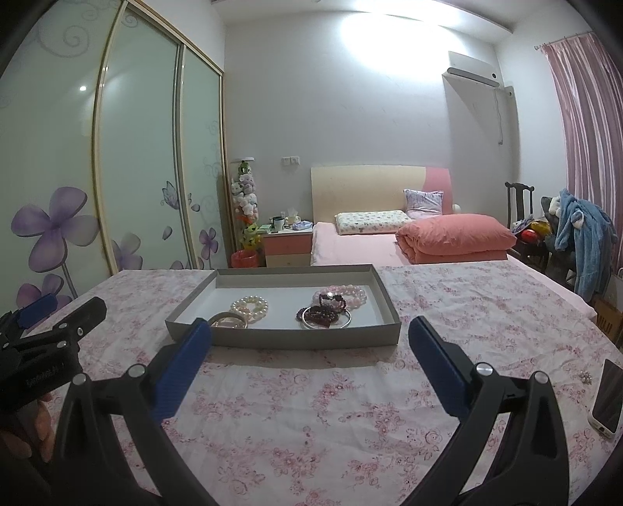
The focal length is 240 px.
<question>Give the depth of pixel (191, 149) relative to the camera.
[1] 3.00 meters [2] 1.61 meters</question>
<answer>[2]</answer>
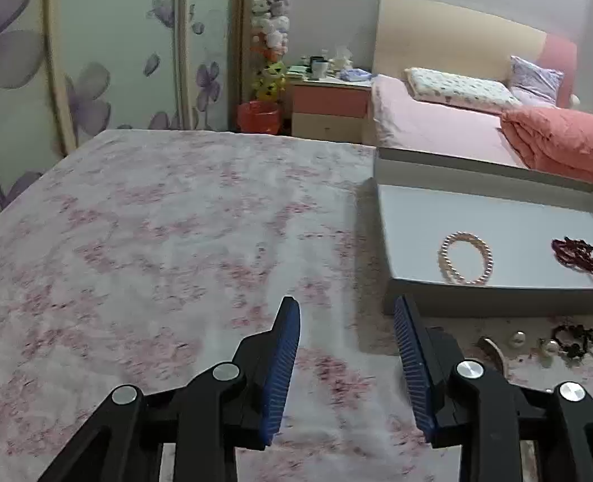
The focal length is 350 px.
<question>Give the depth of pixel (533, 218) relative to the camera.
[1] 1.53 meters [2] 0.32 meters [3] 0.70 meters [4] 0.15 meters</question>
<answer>[2]</answer>
